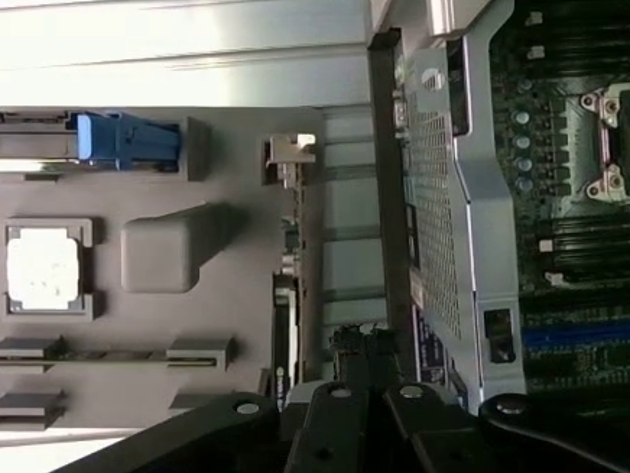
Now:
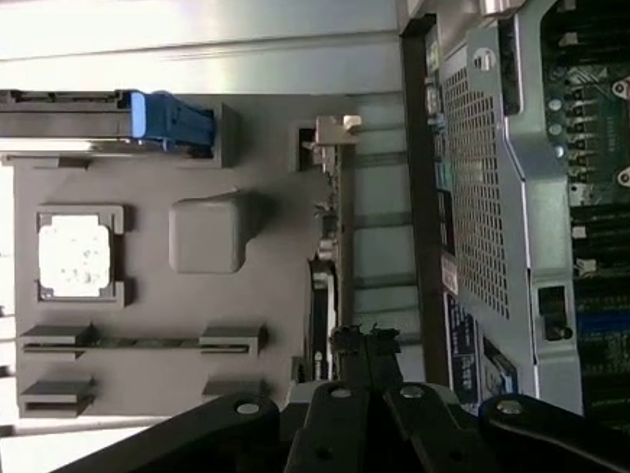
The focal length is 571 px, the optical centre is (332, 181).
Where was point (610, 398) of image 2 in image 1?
[580, 410]
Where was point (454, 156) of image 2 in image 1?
[415, 173]
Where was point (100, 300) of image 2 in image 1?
[69, 312]
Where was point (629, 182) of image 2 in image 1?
[598, 195]
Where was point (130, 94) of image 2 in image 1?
[77, 116]
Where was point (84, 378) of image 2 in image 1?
[53, 390]
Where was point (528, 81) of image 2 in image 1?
[476, 102]
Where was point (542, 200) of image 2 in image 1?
[488, 222]
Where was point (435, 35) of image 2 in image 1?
[401, 49]
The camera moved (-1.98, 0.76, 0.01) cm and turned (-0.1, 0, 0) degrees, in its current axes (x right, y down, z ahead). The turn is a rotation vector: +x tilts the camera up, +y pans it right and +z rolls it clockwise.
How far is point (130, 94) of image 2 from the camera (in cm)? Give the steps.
In image 1: (77, 116)
Lens distortion: small
Without the rotation = (77, 116) rotated by (0.1, 0, 0) degrees = (77, 115)
Disparity in x = 77 - 130 = -53 px
Pixels from centre = 77 - 332 = -255 px
Depth = (focal length * move right - pixels from centre * move ahead) / disparity = (571 * (-1.98) - (-255) * 0.01) / (-53) = (-1130.58 - (-2.55)) / (-53) = -1128.03 / (-53) = 21.3 cm
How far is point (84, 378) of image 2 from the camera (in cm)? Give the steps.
In image 1: (53, 390)
Lens distortion: small
Without the rotation = (53, 390) rotated by (0.1, 0, 0) degrees = (53, 389)
Disparity in x = 53 - 84 = -31 px
Pixels from centre = 53 - 332 = -279 px
Depth = (focal length * move right - pixels from centre * move ahead) / disparity = (571 * (-1.98) - (-279) * 0.01) / (-31) = (-1130.58 - (-2.79)) / (-31) = -1127.79 / (-31) = 36.4 cm
